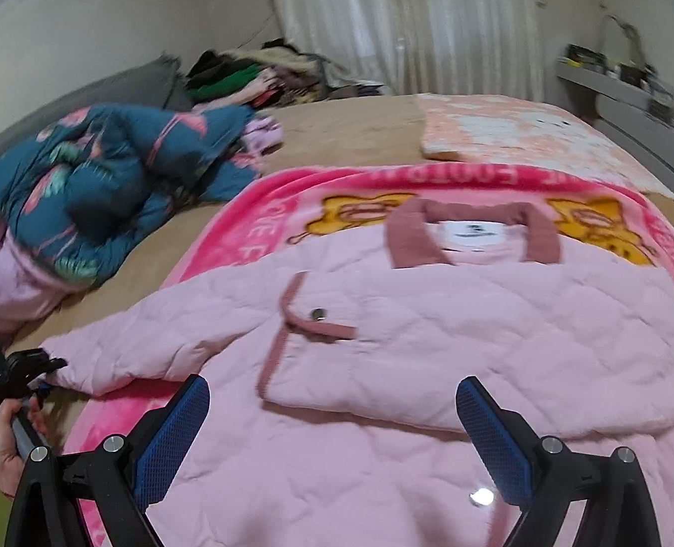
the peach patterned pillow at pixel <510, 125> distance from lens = 31.7 inches.
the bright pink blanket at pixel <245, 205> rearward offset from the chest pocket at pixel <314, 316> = 11.6 inches.
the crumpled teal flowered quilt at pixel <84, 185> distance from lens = 19.9 inches.
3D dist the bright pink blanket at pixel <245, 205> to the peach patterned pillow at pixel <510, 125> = 33.6 inches.
